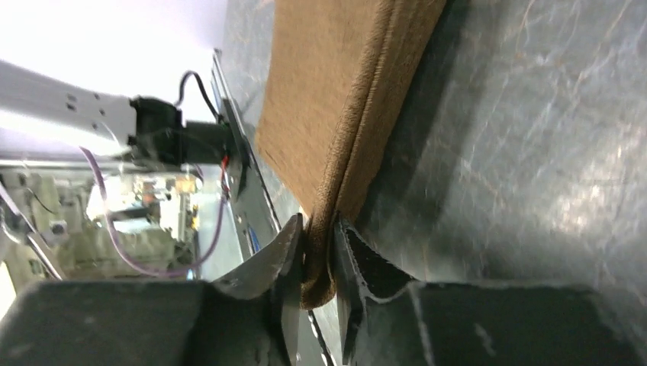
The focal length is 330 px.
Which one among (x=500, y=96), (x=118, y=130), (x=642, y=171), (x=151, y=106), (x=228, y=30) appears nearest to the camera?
(x=642, y=171)

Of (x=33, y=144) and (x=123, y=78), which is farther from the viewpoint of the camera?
(x=33, y=144)

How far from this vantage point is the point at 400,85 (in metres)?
0.134

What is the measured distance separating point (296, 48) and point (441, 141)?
0.568 ft

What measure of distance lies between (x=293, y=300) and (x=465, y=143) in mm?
82

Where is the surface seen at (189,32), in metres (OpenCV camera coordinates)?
(-0.265, -0.305, 0.657)

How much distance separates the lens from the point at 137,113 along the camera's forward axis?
0.398 metres

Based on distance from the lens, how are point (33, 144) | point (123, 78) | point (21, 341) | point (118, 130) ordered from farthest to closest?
point (33, 144) → point (123, 78) → point (118, 130) → point (21, 341)

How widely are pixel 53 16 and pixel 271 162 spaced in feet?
1.855

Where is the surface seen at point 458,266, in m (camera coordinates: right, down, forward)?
(0.051, 0.031, 0.122)

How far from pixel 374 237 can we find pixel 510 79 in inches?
3.79

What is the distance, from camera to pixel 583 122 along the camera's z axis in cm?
8.6

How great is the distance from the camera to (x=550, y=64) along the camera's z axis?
0.094 m

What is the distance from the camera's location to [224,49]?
1.921 feet

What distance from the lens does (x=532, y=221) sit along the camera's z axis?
0.322ft

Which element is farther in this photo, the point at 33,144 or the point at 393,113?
the point at 33,144

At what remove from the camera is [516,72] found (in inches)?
4.06

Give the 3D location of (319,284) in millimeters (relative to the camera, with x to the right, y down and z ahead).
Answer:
(-1, 42, 138)

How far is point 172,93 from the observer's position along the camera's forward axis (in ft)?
2.363

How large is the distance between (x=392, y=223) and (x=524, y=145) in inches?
2.79

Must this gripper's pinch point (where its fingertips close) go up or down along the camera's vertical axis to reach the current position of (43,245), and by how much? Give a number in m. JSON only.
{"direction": "down", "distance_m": 0.132}

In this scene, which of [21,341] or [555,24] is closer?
[21,341]

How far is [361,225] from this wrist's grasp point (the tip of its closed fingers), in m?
0.041

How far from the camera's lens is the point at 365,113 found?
4.81 inches

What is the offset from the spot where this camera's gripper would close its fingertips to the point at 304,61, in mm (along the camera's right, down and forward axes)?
(-12, -110, 100)

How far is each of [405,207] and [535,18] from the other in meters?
0.084

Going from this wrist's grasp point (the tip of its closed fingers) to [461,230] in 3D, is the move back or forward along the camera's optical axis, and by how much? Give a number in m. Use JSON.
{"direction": "back", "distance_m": 0.028}
